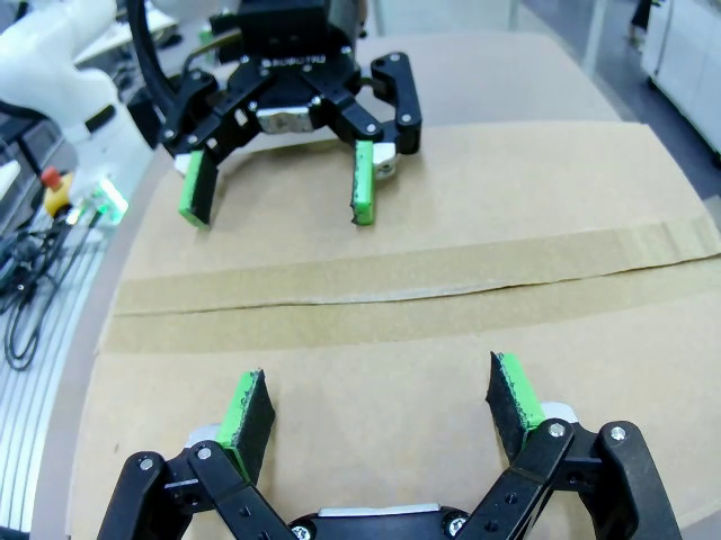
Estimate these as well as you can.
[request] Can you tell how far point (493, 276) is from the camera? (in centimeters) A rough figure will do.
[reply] Around 18 cm.
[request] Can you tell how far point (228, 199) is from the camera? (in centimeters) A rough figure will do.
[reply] Around 23 cm.
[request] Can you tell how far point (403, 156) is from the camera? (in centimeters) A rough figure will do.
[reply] Around 23 cm.
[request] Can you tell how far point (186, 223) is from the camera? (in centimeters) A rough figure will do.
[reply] Around 22 cm.
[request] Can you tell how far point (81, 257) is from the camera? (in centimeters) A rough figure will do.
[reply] Around 56 cm.
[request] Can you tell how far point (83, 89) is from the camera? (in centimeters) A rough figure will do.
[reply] Around 43 cm.
